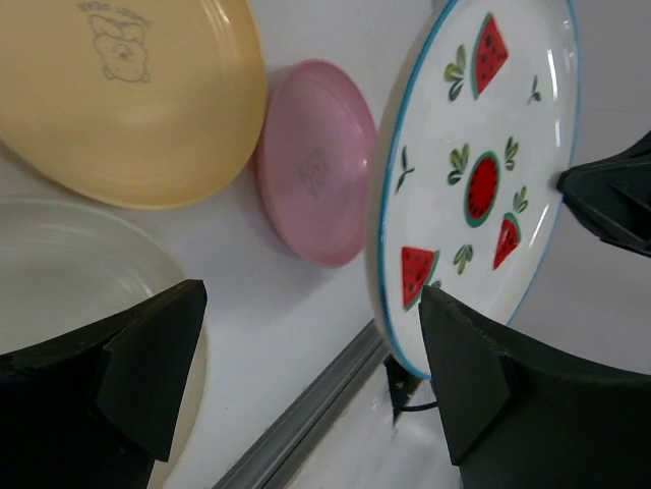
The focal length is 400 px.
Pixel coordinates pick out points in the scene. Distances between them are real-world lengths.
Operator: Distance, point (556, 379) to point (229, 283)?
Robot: around 27.9 centimeters
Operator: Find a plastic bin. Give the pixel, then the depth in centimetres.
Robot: plastic bin not visible
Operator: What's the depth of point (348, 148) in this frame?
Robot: around 45.9 centimeters
